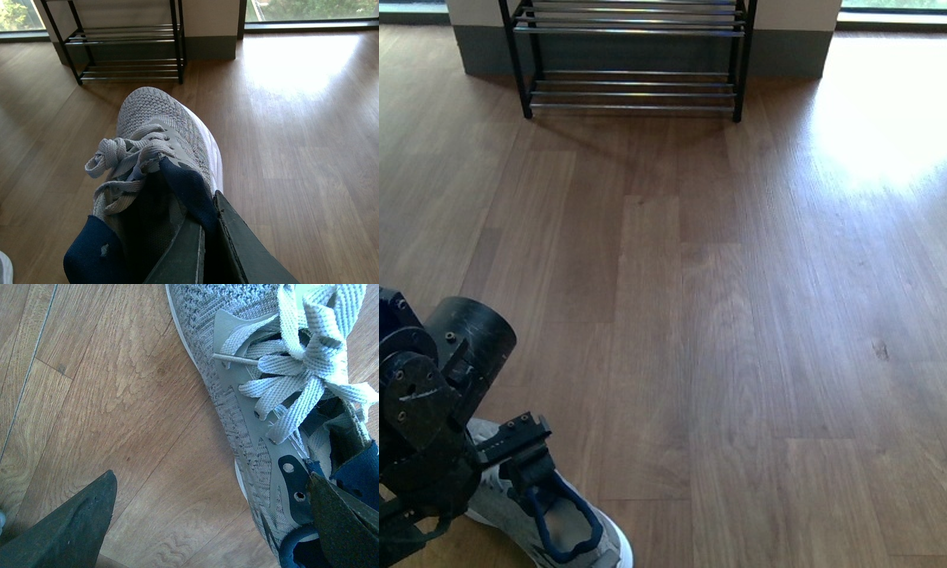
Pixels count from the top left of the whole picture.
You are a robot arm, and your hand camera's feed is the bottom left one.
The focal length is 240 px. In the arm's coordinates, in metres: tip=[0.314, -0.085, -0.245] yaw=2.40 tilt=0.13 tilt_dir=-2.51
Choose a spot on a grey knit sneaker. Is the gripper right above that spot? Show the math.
Grey knit sneaker: at (249, 402)
Going straight down, the gripper lands at: (195, 405)
Offset right in the picture ~ 0.017 m
Offset up in the picture ~ 0.030 m
Picture right, in the arm's axes = (cos(yaw), sin(yaw)) = (cos(2.40), sin(2.40)) = (-0.737, 0.675)
Picture up, in the arm's axes = (-sin(yaw), cos(yaw)) = (-0.675, -0.737)
Move = offset right * picture right + offset up * picture up = 0.017 * (-0.737, 0.675) + 0.030 * (-0.675, -0.737) = (-0.033, -0.011) m
New position = tip + move = (0.314, -0.085) + (-0.033, -0.011) = (0.281, -0.096) m
Length of the move = sqrt((-0.033)**2 + (-0.011)**2) = 0.035 m
Lined up (within 0.02 m)? 0.035 >= 0.02, so no
